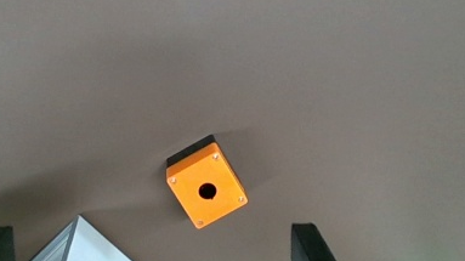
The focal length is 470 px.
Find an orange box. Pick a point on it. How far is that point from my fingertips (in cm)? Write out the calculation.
Where the fingertips would meet: at (152, 233), depth ≈ 16.4 cm
Orange box: at (203, 182), depth ≈ 56.1 cm
Forward = object depth − fingertip depth = 56.1 − 16.4 = 39.7 cm
Right of the fingertips ≈ 3.4 cm
Down from the fingertips ≈ 8.4 cm
Distance = √(forward² + right² + down²) = √(39.7² + 3.4² + 8.4²) = 40.7 cm
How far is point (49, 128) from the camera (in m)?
0.606
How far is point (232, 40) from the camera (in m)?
0.591
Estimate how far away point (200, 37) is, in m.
0.589
